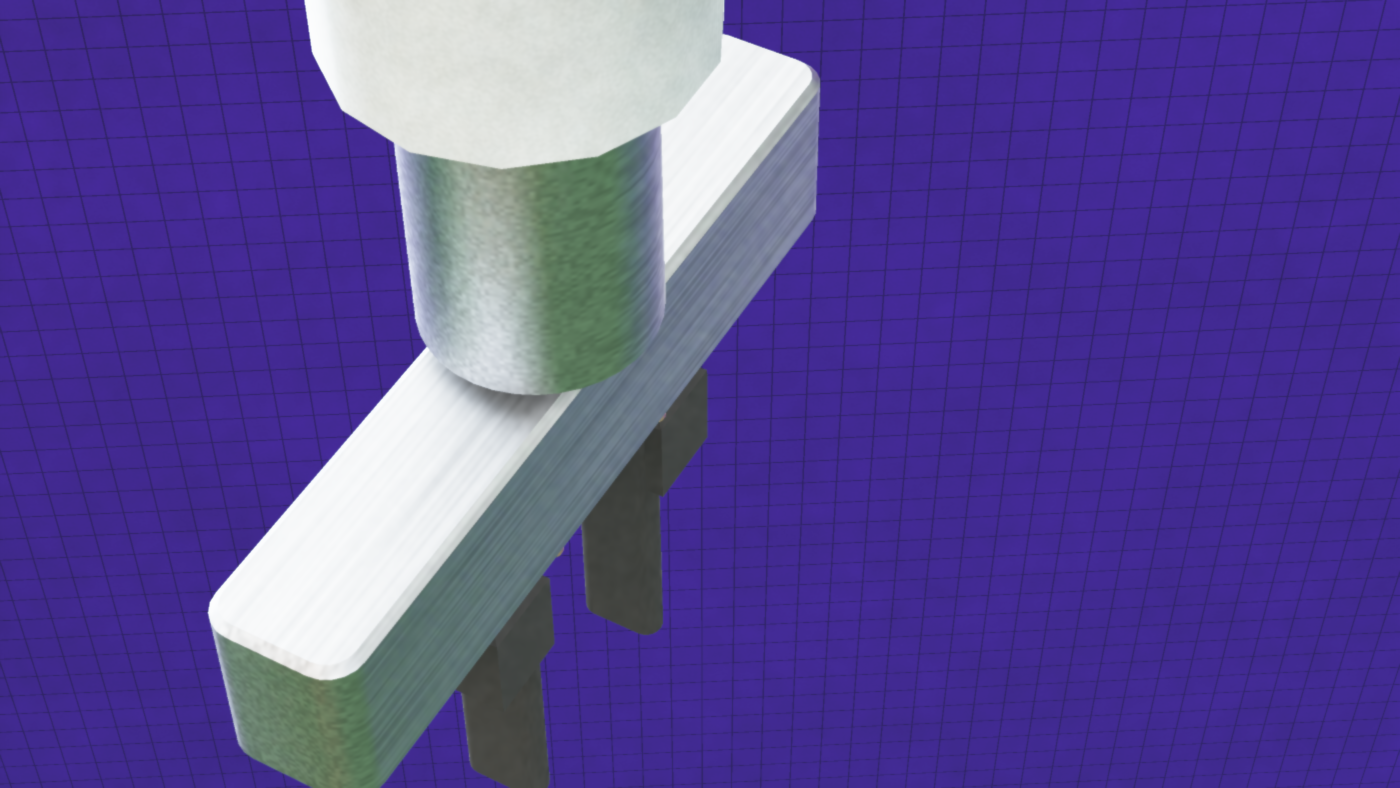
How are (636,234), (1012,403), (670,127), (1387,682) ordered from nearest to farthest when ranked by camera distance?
1. (636,234)
2. (670,127)
3. (1012,403)
4. (1387,682)

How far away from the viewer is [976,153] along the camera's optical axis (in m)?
0.743

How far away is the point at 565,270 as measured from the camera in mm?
400

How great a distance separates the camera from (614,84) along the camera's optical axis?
36.5 cm

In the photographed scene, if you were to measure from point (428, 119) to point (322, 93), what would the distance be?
355 mm

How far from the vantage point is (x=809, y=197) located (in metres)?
0.489

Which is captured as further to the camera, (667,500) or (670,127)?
(667,500)

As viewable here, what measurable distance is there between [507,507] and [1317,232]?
418 millimetres

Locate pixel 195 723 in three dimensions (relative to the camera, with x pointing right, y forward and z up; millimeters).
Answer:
(-173, 928, -113)

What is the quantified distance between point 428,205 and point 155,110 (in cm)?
33.7

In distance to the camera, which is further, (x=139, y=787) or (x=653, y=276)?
(x=139, y=787)

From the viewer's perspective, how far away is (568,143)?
36.9cm

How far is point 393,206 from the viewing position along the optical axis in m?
0.746

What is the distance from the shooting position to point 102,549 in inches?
33.60

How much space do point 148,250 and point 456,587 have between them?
1.213ft

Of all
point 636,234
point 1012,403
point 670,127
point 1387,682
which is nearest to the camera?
point 636,234

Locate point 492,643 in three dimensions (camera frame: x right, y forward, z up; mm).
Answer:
(-34, 441, -41)

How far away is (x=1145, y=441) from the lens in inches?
33.13

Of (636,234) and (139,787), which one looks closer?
(636,234)

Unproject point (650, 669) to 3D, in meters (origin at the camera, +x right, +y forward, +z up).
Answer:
(-0.017, 0.919, -0.094)

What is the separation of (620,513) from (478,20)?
16.0 centimetres

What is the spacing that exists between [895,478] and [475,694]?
0.407m

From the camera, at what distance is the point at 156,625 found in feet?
2.904
